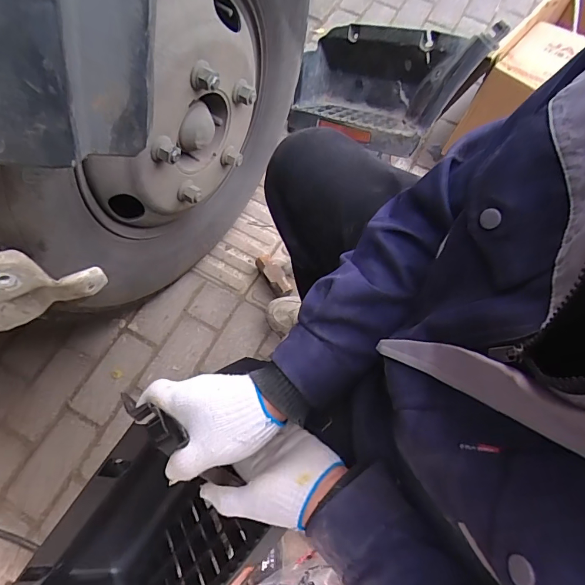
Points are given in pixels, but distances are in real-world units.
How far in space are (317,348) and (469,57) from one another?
81.4 centimetres

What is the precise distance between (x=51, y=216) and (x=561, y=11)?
1.295 metres

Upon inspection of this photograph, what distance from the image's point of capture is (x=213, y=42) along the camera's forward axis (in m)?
0.583

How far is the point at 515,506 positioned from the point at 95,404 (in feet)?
2.823

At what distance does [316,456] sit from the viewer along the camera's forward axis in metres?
0.429

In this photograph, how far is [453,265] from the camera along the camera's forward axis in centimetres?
30.9

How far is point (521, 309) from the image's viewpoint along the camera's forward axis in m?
0.231

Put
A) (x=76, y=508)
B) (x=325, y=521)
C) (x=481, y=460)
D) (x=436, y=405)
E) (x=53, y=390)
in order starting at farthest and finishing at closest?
(x=53, y=390), (x=76, y=508), (x=325, y=521), (x=436, y=405), (x=481, y=460)

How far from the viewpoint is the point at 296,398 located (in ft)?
1.299

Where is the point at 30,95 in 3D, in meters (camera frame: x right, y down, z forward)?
(-0.164, -0.123, 0.251)

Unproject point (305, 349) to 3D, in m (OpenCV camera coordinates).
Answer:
(0.013, 0.058, 0.403)

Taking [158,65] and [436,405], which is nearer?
[436,405]

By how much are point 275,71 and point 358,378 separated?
63.9 centimetres

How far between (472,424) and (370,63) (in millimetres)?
1059

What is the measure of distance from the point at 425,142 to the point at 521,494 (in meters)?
1.074

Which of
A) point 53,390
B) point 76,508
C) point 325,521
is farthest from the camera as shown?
point 53,390

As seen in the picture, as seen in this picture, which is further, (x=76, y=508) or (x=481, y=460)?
(x=76, y=508)

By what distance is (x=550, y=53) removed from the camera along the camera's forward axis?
0.880 meters

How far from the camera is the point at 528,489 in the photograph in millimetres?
201

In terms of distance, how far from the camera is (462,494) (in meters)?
0.237

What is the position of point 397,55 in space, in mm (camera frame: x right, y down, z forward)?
(261, -590, 1000)

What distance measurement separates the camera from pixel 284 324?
0.895 metres

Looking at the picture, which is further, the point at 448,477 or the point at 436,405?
the point at 436,405
